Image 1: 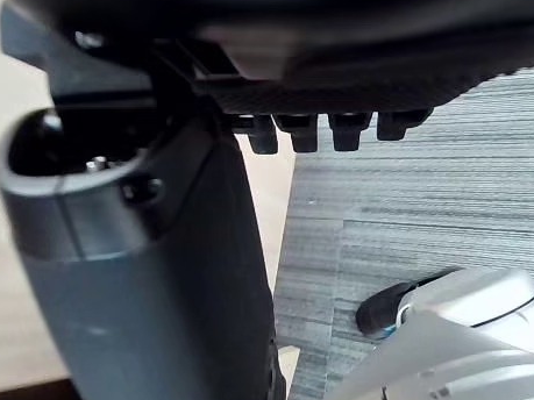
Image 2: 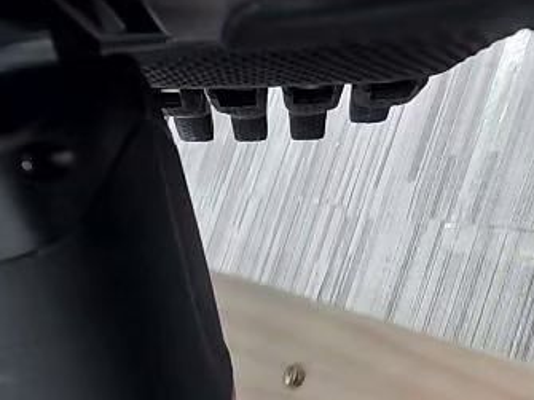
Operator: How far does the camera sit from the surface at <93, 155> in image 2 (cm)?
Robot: 4.8 cm.
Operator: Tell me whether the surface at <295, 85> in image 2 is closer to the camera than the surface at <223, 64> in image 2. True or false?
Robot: False.
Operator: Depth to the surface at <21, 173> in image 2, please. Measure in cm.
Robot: 4.0 cm.
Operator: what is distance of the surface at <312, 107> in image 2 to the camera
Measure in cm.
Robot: 14.2 cm.
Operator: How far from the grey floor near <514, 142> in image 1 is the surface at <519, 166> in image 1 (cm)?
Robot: 4.1 cm.
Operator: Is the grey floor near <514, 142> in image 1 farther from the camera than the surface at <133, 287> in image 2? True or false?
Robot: True.
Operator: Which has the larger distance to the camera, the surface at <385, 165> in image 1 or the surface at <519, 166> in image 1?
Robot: The surface at <385, 165> in image 1.
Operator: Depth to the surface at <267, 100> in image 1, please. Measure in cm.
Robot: 7.1 cm.
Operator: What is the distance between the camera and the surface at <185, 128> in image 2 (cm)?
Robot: 12.3 cm.
